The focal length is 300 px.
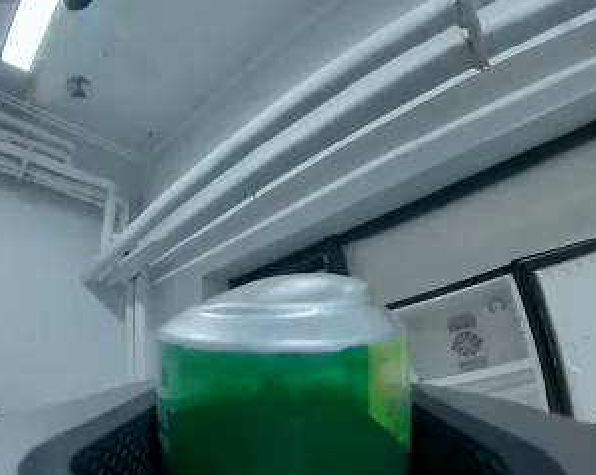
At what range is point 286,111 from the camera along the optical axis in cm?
111.3

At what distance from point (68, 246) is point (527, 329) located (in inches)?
118.79

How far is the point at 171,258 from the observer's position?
87.59 inches

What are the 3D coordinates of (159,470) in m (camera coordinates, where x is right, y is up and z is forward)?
(-0.038, -0.065, 0.066)

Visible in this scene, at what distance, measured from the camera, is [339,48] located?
5.281ft

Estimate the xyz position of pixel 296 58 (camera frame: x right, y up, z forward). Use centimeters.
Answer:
(-0.9, 119.5, 182.1)

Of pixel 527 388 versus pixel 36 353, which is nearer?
pixel 527 388

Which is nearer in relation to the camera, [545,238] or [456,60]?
[456,60]

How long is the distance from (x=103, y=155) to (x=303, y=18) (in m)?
2.16

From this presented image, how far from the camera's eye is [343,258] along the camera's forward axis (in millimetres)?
1737

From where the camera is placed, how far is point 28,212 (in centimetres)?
198.6

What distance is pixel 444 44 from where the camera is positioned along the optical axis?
938 millimetres

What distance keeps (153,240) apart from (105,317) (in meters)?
1.04

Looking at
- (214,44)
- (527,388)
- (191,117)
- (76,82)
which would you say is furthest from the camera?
(191,117)

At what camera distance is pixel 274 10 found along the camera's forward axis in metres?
1.79

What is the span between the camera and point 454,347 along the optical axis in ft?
2.88

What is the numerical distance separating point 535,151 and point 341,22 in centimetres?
136.6

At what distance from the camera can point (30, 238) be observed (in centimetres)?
194.4

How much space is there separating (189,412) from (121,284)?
292.4cm

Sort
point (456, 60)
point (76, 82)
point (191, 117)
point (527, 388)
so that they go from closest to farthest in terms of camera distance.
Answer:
point (527, 388) → point (456, 60) → point (76, 82) → point (191, 117)

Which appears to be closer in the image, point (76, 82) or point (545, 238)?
point (545, 238)

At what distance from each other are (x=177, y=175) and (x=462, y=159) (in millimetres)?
2079

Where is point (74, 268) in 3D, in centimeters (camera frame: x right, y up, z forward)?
(-192.0, -26.2, 219.9)
